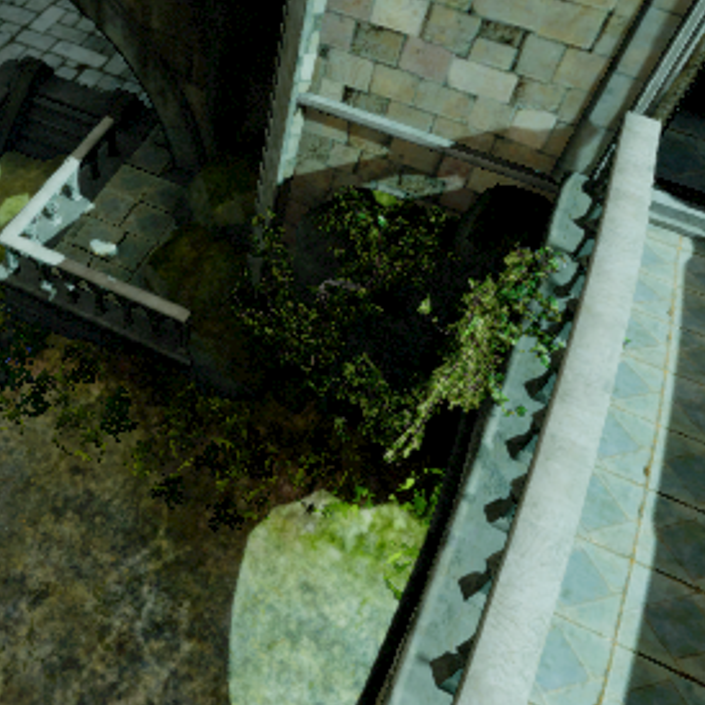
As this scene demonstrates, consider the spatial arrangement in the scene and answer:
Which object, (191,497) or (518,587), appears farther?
(191,497)

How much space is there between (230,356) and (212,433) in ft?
4.43

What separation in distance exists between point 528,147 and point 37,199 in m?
8.40

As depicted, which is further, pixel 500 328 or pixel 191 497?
pixel 191 497

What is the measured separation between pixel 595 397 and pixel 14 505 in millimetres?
9959

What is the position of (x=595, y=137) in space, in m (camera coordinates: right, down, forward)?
(2.61, -2.44, 10.02)

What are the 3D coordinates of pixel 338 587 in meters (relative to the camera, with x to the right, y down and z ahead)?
(-0.34, 3.67, 13.25)

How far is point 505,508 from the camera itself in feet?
22.7

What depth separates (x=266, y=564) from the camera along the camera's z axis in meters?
13.1

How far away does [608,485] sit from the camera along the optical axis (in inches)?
308

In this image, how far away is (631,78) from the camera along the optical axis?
937 centimetres

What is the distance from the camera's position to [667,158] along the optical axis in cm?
1109

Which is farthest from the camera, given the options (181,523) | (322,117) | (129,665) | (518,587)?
(181,523)

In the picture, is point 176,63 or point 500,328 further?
point 176,63

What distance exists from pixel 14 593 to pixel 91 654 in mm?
1568

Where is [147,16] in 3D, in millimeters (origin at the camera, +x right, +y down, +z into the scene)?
(-3568, -5834, 13679)

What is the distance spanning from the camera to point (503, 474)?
7313 millimetres

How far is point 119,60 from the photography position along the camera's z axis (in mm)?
17908

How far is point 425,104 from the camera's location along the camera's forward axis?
34.2 feet

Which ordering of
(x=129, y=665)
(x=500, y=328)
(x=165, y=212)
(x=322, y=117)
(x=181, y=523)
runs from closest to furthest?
(x=500, y=328) → (x=322, y=117) → (x=129, y=665) → (x=181, y=523) → (x=165, y=212)

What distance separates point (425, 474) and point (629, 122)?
6.73m

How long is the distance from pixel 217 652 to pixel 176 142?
924 cm

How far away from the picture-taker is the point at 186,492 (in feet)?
43.8
